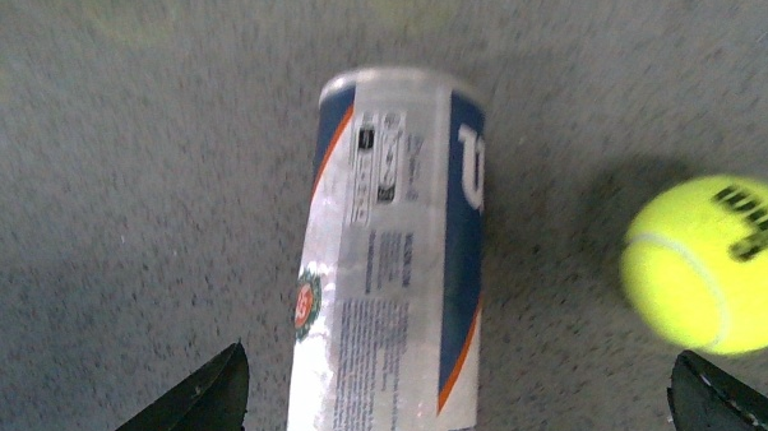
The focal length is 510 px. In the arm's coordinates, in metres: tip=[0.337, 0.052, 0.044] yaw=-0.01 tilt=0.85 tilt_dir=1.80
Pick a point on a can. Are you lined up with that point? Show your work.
Can: pixel (380, 430)
Where the gripper would land if lowered vertically: (505, 387)
Gap right in the picture ~ -0.039 m
Gap up in the picture ~ -0.017 m
Picture right, in the arm's axes = (cos(yaw), sin(yaw)) = (cos(-0.01), sin(-0.01)) = (1.000, -0.010)
Picture up, in the arm's axes = (-sin(yaw), cos(yaw)) = (0.010, 1.000)
Move = gap right * picture right + gap up * picture up = -0.039 * (1.000, -0.010) + (-0.017) * (0.010, 1.000) = (-0.039, -0.017) m
Goal = tip + move = (0.337, 0.052) + (-0.039, -0.017) = (0.298, 0.035) m
Length of the move = sqrt((-0.039)**2 + (-0.017)**2) = 0.043 m
Lined up (within 0.02 m)? 0.043 >= 0.02, so no
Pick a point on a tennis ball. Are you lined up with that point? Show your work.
Tennis ball: pixel (718, 260)
Where the gripper would land if lowered vertically: (505, 387)
Gap right in the picture ~ 0.078 m
Gap up in the picture ~ 0.040 m
Picture right, in the arm's axes = (cos(yaw), sin(yaw)) = (cos(-0.01), sin(-0.01)) = (1.000, -0.010)
Picture up, in the arm's axes = (-sin(yaw), cos(yaw)) = (0.010, 1.000)
Move = gap right * picture right + gap up * picture up = 0.078 * (1.000, -0.010) + 0.040 * (0.010, 1.000) = (0.078, 0.039) m
Goal = tip + move = (0.337, 0.052) + (0.078, 0.039) = (0.415, 0.091) m
Length of the move = sqrt(0.078**2 + 0.039**2) = 0.087 m
Lined up (within 0.02 m)? 0.087 >= 0.02, so no
